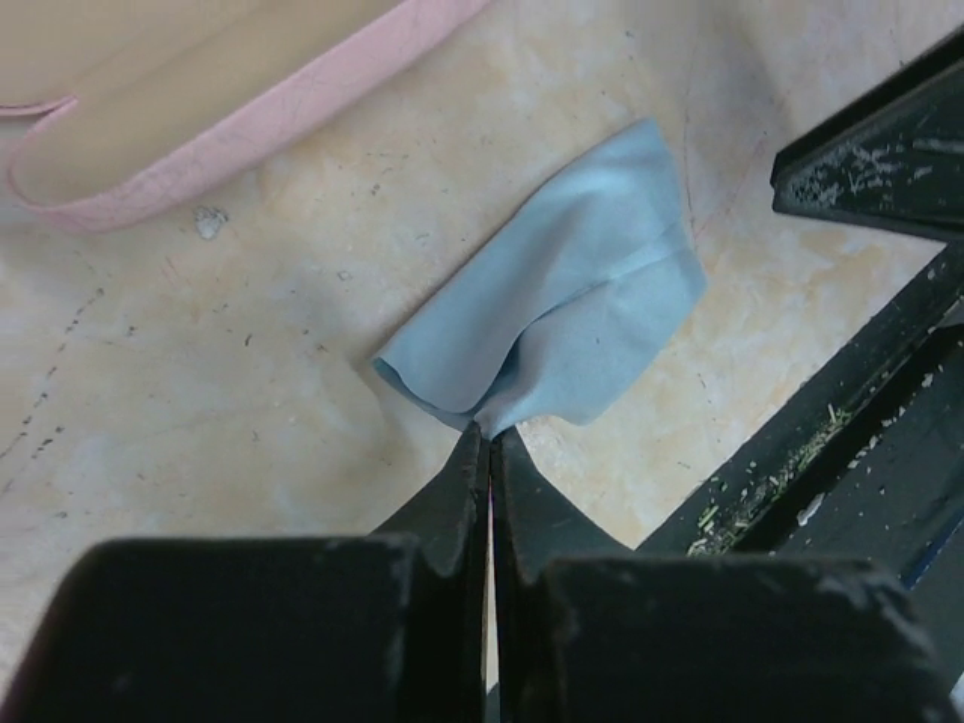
true width of the small light blue cloth at column 553, row 320 ... 66 mm.
measured distance the pink case at column 339, row 76 to the small light blue cloth at column 553, row 320 ... 87 mm.
the small light blue cloth at column 553, row 320 or the pink case at column 339, row 76 farther away ... The small light blue cloth.
